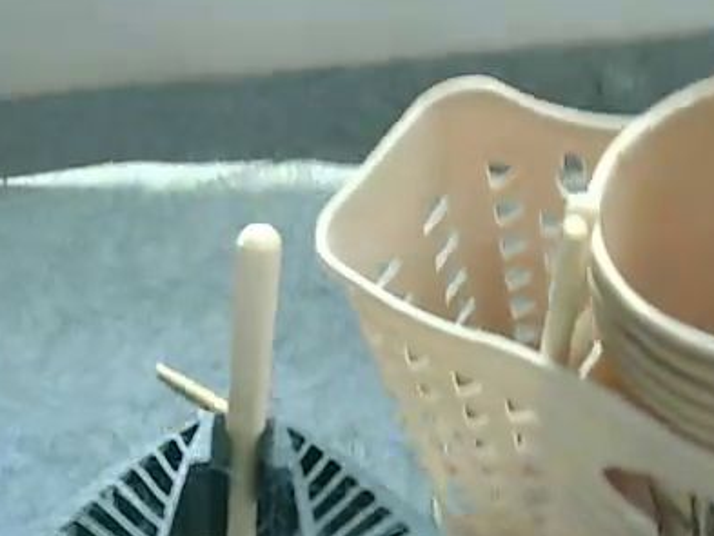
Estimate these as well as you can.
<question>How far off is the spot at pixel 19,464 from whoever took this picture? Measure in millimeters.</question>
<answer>approximately 394 millimeters</answer>
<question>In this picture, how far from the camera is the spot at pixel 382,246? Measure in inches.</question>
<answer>approximately 9.5 inches</answer>
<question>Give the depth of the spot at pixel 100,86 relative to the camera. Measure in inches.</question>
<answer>approximately 24.4 inches</answer>
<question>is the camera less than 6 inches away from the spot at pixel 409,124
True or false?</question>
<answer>false</answer>
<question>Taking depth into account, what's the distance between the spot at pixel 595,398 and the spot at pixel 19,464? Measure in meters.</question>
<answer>approximately 0.317 meters</answer>
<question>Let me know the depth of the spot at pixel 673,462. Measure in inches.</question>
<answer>approximately 6.7 inches</answer>
